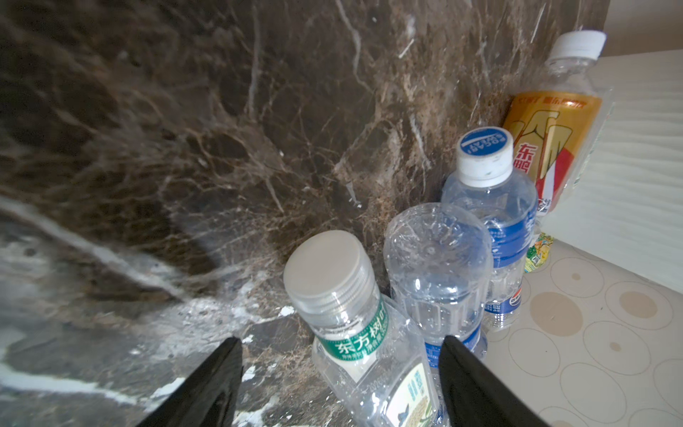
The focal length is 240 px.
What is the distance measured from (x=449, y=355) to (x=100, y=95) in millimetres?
131

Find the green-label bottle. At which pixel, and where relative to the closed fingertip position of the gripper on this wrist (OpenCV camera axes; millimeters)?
(355, 343), offset (8, 6, 17)

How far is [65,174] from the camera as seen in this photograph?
64 mm

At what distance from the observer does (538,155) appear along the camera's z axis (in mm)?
193

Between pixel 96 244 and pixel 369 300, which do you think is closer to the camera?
pixel 96 244

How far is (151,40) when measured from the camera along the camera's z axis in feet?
0.214

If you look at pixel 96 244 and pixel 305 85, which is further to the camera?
pixel 305 85

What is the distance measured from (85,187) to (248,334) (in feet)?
0.294

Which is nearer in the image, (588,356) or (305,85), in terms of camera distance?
(305,85)

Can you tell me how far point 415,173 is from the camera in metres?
0.165

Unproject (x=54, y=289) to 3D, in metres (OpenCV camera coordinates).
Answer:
(-0.085, 0.021, 0.071)

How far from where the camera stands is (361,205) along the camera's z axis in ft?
0.467

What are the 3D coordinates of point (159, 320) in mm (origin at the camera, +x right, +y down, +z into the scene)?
(-70, 39, 93)

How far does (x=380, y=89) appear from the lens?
12.1 centimetres

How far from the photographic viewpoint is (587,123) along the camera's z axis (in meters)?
0.182

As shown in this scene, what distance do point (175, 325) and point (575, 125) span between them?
28.2 centimetres

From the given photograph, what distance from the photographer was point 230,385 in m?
0.085

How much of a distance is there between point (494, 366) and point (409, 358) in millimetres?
704
